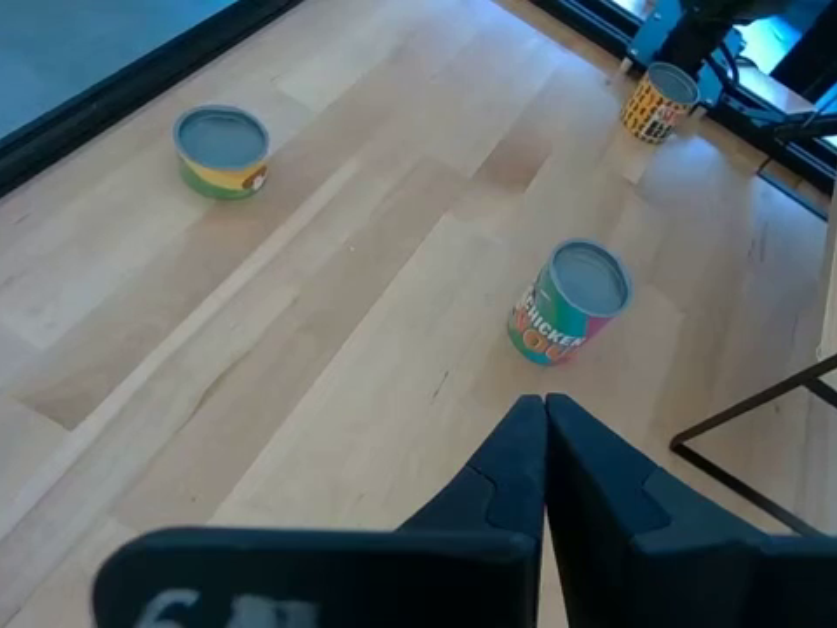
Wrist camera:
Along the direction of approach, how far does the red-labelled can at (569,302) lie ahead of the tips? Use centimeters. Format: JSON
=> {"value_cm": 27.0}
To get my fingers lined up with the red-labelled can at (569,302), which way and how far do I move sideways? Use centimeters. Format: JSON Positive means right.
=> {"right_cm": 4.5}
